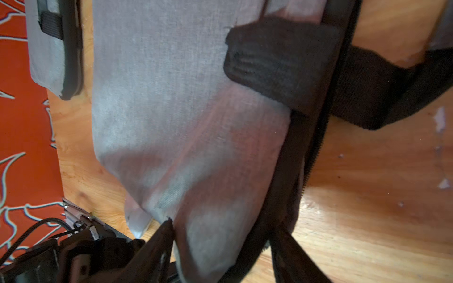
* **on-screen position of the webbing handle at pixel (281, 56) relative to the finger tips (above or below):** above
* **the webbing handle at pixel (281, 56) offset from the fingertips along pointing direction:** 2.5 centimeters
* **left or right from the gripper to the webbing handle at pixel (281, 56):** right
